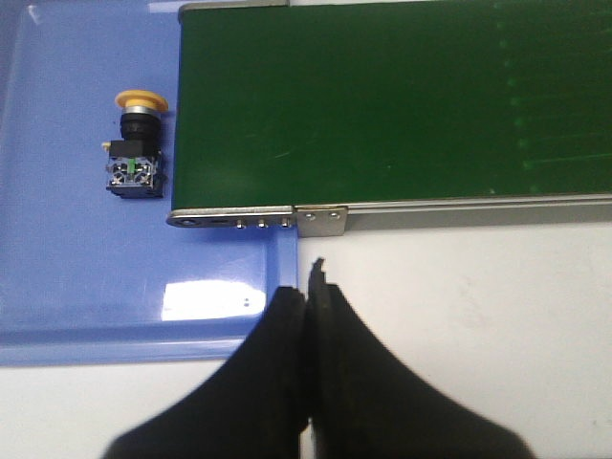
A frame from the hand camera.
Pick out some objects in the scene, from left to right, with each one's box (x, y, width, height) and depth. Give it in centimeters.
blue plastic tray: [0, 0, 296, 365], 34.7 cm
green metal board: [168, 0, 444, 226], 31.2 cm

